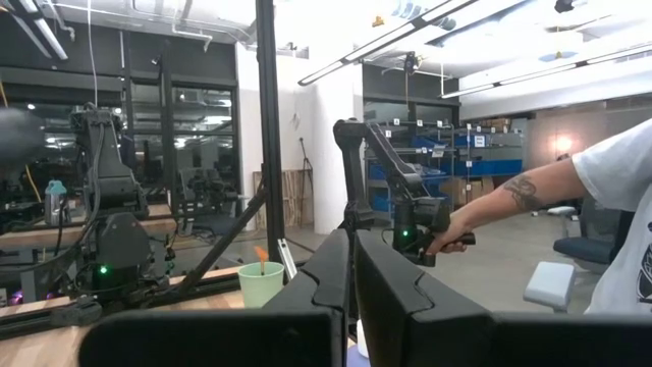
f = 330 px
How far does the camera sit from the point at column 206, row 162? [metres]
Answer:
4.36
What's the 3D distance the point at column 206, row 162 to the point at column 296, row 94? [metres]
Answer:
1.56
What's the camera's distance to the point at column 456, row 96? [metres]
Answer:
5.58
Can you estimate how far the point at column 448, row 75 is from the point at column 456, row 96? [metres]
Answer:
0.37
